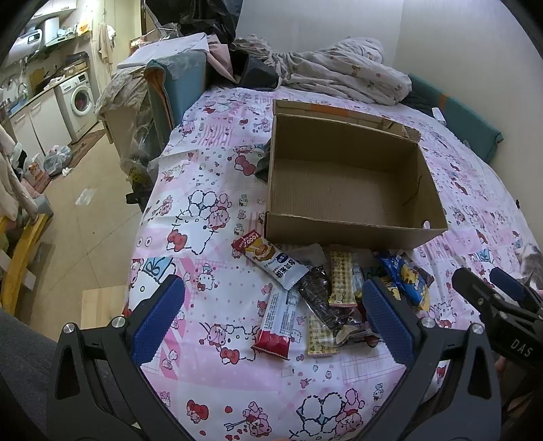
The z-distance from the camera to the point at (316,315) is 9.2 inches.
The z-distance from the camera to the point at (353,372) is 7.4 inches.
The z-distance from the camera to the point at (115,139) is 26.8 inches.
